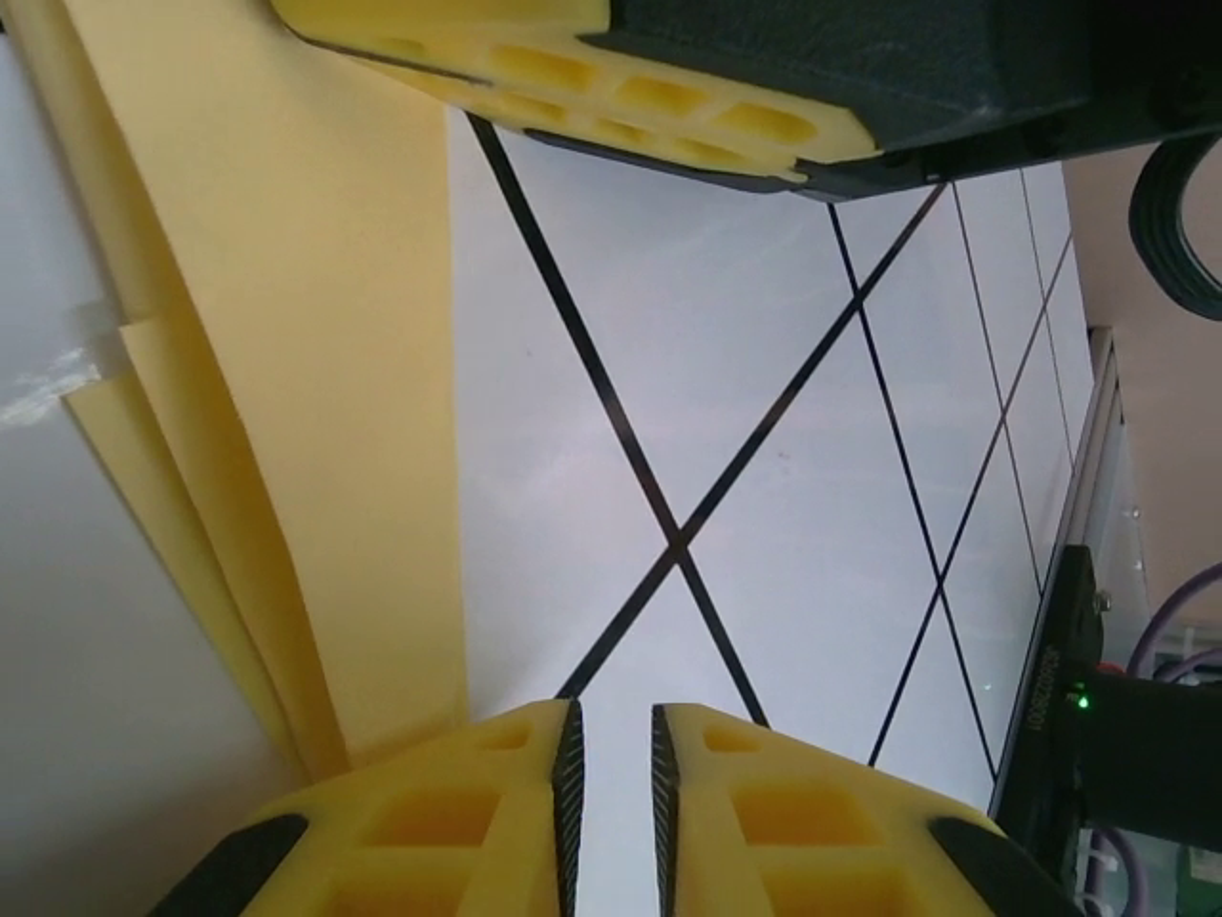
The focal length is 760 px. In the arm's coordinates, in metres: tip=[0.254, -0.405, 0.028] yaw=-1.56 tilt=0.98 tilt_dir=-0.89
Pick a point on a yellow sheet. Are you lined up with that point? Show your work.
Yellow sheet: at (111, 411)
Spot straight below the gripper: (514, 713)
Offset right in the picture ≈ -0.052 m
Offset up in the picture ≈ 0.037 m
Picture right, in the arm's axes = (cos(yaw), sin(yaw)) = (cos(-1.56), sin(-1.56)) = (0.011, -1.000)
Picture up, in the arm's axes = (-sin(yaw), cos(yaw)) = (1.000, 0.011)
Move = offset right * picture right + offset up * picture up = -0.052 * (0.011, -1.000) + 0.037 * (1.000, 0.011) = (0.036, 0.052) m
New position = tip + move = (0.254, -0.405) + (0.036, 0.052) = (0.290, -0.353) m
Distance to move = sqrt(0.036^2 + 0.052^2) = 0.063 m
Lined up (within 0.02 m)? 0.063 >= 0.02, so no
